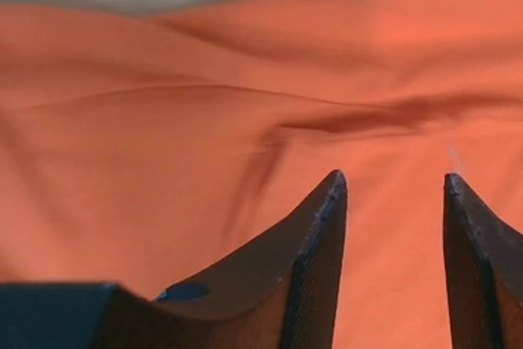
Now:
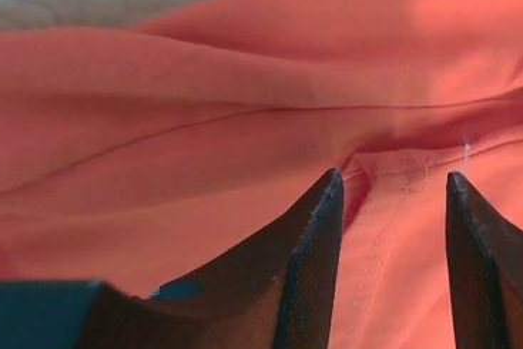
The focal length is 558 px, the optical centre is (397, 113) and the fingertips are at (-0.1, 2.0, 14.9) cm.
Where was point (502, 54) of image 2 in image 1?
[385, 74]
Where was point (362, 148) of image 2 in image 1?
[281, 124]
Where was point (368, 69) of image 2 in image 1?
[289, 68]
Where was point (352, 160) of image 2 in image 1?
[275, 131]
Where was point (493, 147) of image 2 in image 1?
[377, 139]
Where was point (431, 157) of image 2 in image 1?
[331, 139]
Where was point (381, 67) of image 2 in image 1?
[300, 70]
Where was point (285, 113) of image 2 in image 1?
[228, 91]
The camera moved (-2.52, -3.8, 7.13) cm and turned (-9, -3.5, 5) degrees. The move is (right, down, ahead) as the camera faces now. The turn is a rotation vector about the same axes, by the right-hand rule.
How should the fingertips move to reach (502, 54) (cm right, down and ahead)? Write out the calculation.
Same point in image 1: (385, 74)
Lens distortion: small
Corrected for the turn = (385, 74) rotated by (9, 3.5, -5) degrees = (412, -16)
Shift in x = 412 - 502 = -90 px
Pixels from centre = 412 - 397 = 15 px
Depth = (focal length × move right - pixels from centre × move ahead) / shift = (558 × (-2.52) - 15 × 7.13) / (-90) = (-1406.16 - 106.95) / (-90) = -1513.11 / (-90) = 16.8 cm
Right of the camera = (x - centre x) × depth / focal length = (502 - 397) × 16.8 / 558 = 3.2 cm
Down from the camera = (y - centre y) × depth / focal length = (54 - 113) × 16.8 / 558 = -1.8 cm
Offset = (right, down, depth) - fingertips = (3.2, -1.8, 16.8) - (-0.1, 2.0, 14.9) = (3.3, -3.8, 1.9) cm
Is that point where the fingertips would close? no
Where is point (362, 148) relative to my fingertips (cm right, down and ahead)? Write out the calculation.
Same point in image 1: (281, 124)
Lens distortion: small
Corrected for the turn = (281, 124) rotated by (9, 3.5, -5) degrees = (313, 45)
Shift in y = 45 - 148 = -103 px
Pixels from centre = 45 - 113 = -68 px
Depth = (focal length × move down - pixels from centre × move ahead) / shift = (558 × (-3.8) - (-68) × 7.13) / (-103) = (-2120.4 - (-484.84)) / (-103) = -1635.56 / (-103) = 15.9 cm
Right of the camera = (x - centre x) × depth / focal length = (362 - 397) × 15.9 / 558 = -1.0 cm
Down from the camera = (y - centre y) × depth / focal length = (148 - 113) × 15.9 / 558 = 1.0 cm
Offset = (right, down, depth) - fingertips = (-1.0, 1.0, 15.9) - (-0.1, 2.0, 14.9) = (-0.9, -1.0, 1.0) cm
Is that point where the fingertips would close? maybe
